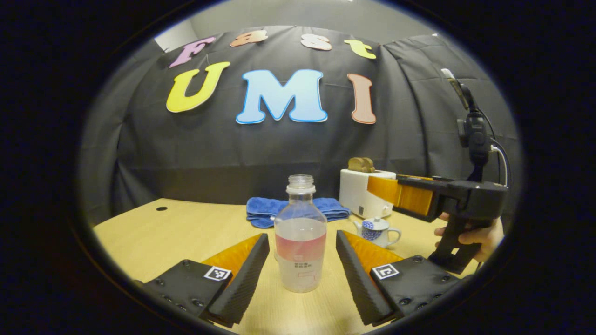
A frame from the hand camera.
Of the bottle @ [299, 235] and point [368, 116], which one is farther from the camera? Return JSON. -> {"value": "point [368, 116]"}
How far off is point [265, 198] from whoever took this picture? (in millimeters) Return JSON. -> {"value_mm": 536}
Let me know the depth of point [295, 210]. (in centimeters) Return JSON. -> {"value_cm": 16}
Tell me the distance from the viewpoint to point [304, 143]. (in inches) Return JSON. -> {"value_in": 22}
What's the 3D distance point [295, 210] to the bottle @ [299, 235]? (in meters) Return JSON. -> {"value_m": 0.03}
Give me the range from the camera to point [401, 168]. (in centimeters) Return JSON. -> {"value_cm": 64}
